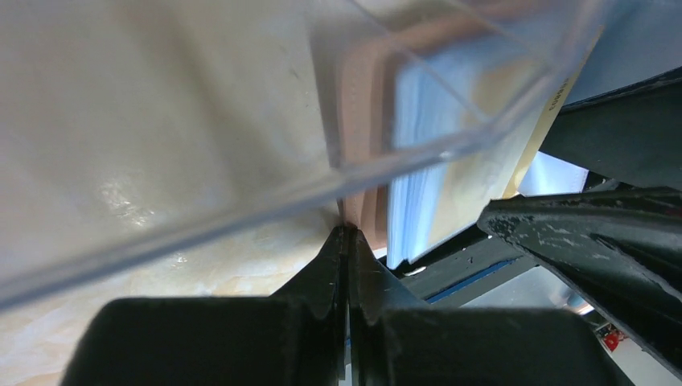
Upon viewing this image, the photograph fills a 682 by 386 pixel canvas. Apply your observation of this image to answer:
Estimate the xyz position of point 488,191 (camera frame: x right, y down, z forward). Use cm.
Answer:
(6.5, -0.1, 16.0)

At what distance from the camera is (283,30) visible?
0.078 m

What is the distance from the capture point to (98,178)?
8.4cm

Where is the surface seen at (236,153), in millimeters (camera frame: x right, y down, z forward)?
(-31, -11, 96)

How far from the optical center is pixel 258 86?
8.5 centimetres

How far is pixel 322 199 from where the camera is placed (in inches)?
4.99

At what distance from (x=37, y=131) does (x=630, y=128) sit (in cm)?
17.2

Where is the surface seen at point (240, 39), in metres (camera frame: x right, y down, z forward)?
(-0.023, -0.033, 0.075)

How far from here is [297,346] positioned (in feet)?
0.105

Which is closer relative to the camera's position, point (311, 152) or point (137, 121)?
point (137, 121)

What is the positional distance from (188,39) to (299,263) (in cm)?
10.6

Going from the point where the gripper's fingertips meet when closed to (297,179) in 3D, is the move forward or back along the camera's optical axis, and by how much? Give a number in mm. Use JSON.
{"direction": "back", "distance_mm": 35}

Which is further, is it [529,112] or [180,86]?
[529,112]

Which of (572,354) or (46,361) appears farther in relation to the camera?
(46,361)

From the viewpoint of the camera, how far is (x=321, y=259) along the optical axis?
10.6 cm

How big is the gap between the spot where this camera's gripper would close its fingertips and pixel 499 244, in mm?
151

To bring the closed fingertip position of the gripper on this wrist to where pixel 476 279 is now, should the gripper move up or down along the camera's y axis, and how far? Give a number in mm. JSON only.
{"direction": "down", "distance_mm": 50}

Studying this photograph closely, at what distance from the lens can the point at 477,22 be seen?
3.77 inches

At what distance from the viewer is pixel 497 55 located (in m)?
0.108

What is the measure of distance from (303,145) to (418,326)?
0.080 m

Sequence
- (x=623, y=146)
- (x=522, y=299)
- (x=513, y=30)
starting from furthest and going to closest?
(x=522, y=299) > (x=623, y=146) > (x=513, y=30)

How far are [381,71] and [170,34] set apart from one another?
52 millimetres

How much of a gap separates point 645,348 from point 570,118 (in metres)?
0.079

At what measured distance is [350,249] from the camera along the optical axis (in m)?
0.115

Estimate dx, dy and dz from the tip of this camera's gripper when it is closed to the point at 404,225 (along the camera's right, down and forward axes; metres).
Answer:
(0.025, -0.005, 0.002)

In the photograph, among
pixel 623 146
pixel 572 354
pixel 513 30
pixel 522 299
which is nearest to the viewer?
pixel 572 354
